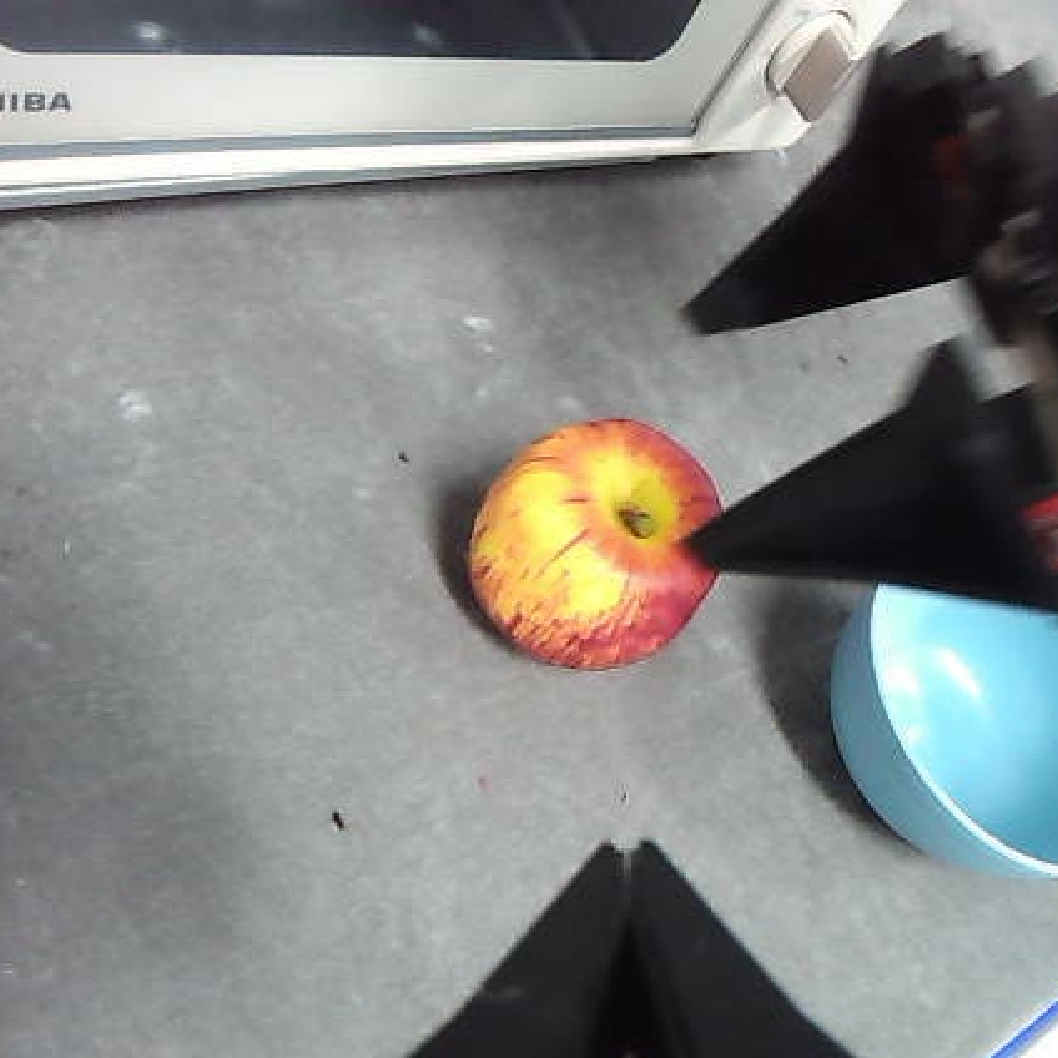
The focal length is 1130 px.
[request] Tell me the width of the apple located at (587, 575) in the real world.
[reply] 6.8 cm.
[request] Please give distance of the apple located at (587, 575) from the blue bowl located at (996, 729).
[reply] 19.3 cm.
[request] Quick one: the apple located at (587, 575) or the blue bowl located at (996, 729), which is farther out from the camera?
[reply] The blue bowl.
